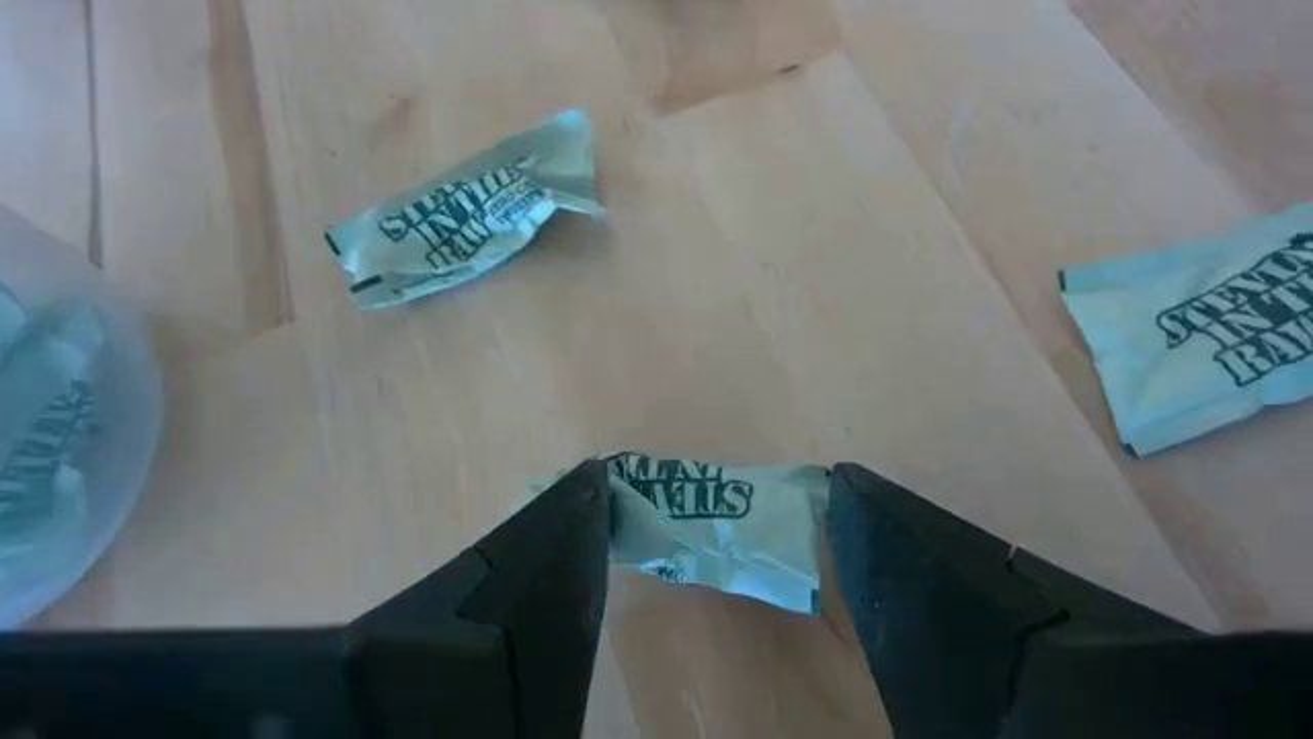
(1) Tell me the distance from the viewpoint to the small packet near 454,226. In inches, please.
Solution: Its depth is about 5.3in.
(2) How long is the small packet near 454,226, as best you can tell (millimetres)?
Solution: Somewhere around 55mm.
